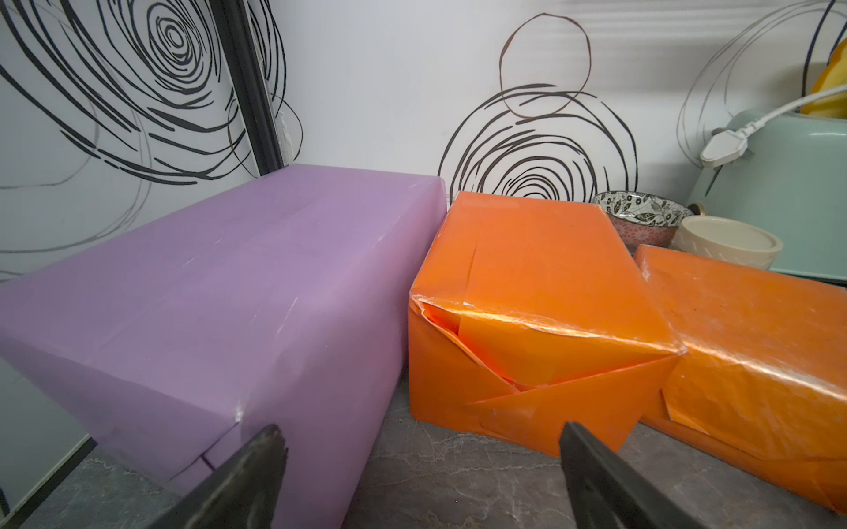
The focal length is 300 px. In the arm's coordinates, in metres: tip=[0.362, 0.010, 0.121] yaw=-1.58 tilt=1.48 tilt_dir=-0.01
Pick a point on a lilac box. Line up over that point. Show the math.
Lilac box: at (228, 298)
Going straight down, the gripper lands at: (420, 434)
Error right in the picture ≈ -0.086 m
Error up in the picture ≈ 0.051 m
Picture right, in the arm's axes = (cos(yaw), sin(yaw)) = (cos(-1.58), sin(-1.58)) = (-0.009, -1.000)
Picture up, in the arm's axes = (-sin(yaw), cos(yaw)) = (1.000, -0.009)
Move = error right × picture right + error up × picture up = -0.086 × (-0.009, -1.000) + 0.051 × (1.000, -0.009) = (0.052, 0.086) m
Target = tip + move = (0.362, 0.010) + (0.052, 0.086) = (0.414, 0.096) m
Distance to move = √(0.052² + 0.086²) = 0.100 m
Already lined up (within 0.02 m)? 0.100 ≥ 0.02, so no
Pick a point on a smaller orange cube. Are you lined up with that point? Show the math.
Smaller orange cube: at (743, 330)
Going straight down, the gripper lands at: (420, 434)
Error right in the picture ≈ 0.207 m
Error up in the picture ≈ 0.087 m
Picture right, in the arm's axes = (cos(yaw), sin(yaw)) = (cos(-1.58), sin(-1.58)) = (-0.009, -1.000)
Picture up, in the arm's axes = (-sin(yaw), cos(yaw)) = (1.000, -0.009)
Move = error right × picture right + error up × picture up = 0.207 × (-0.009, -1.000) + 0.087 × (1.000, -0.009) = (0.085, -0.208) m
Target = tip + move = (0.362, 0.010) + (0.085, -0.208) = (0.447, -0.198) m
Distance to move = √(0.085² + (-0.208)²) = 0.225 m
Lined up (within 0.02 m)? 0.225 ≥ 0.02, so no
